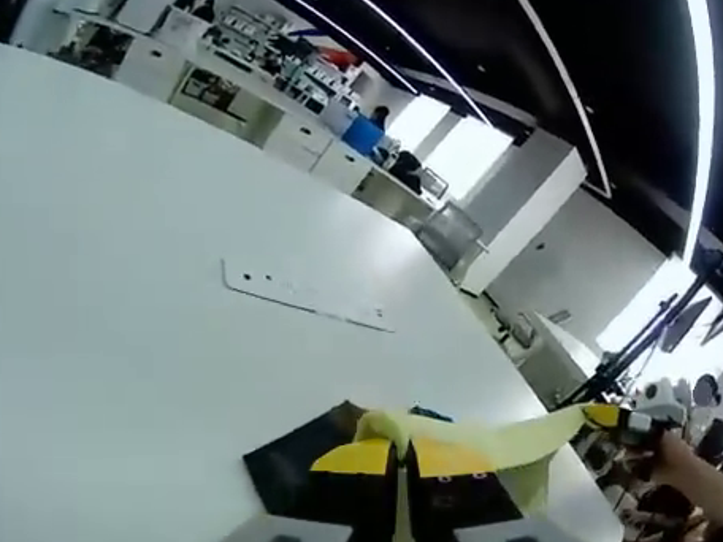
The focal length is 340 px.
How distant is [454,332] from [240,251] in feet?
1.540

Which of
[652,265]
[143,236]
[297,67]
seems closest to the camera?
[143,236]

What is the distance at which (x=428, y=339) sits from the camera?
56.5 centimetres

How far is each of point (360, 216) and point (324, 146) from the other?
148.2 centimetres

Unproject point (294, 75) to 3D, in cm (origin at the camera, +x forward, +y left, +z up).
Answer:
(473.8, 117.3, 320.6)

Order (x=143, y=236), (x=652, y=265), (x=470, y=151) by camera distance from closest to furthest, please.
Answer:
(x=143, y=236)
(x=652, y=265)
(x=470, y=151)

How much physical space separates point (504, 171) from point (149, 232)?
15.367 feet

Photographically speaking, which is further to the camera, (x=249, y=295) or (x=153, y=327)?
(x=249, y=295)

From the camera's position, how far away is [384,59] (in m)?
5.848

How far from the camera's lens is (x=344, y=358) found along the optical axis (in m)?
0.377

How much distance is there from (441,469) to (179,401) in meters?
0.201

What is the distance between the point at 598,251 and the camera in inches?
156.86

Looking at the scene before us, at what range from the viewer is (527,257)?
4719mm

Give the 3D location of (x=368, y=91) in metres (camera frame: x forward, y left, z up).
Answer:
(4.997, -0.048, 2.995)

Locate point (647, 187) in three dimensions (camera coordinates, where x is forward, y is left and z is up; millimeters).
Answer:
(2895, -3450, 1131)

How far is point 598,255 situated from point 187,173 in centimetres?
508.1

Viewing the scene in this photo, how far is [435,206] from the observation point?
303.2 centimetres

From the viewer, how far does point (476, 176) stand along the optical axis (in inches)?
206.65

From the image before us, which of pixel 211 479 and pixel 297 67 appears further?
pixel 297 67

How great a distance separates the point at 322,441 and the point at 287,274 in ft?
0.805

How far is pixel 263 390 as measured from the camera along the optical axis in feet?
0.877

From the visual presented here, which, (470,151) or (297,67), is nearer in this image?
(297,67)

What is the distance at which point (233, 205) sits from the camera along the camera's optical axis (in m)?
0.500
